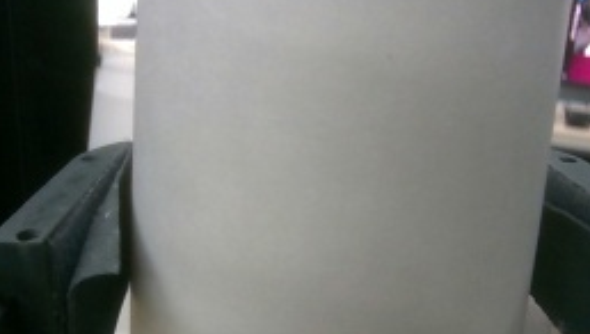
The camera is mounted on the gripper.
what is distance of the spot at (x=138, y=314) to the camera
About 8.2 centimetres.

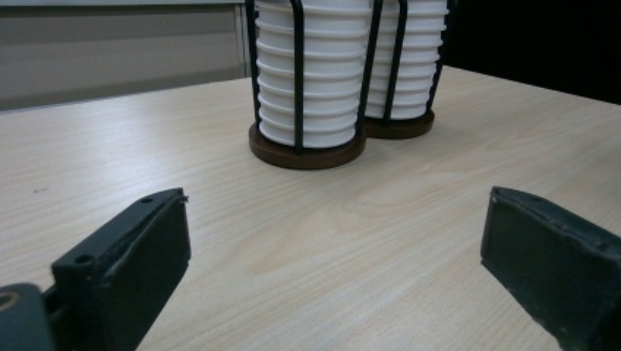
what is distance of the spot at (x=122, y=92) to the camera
About 141.0 centimetres.

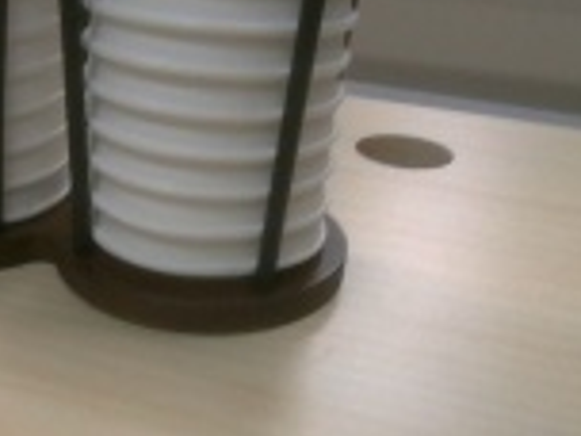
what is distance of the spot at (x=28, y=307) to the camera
About 27.2 centimetres.

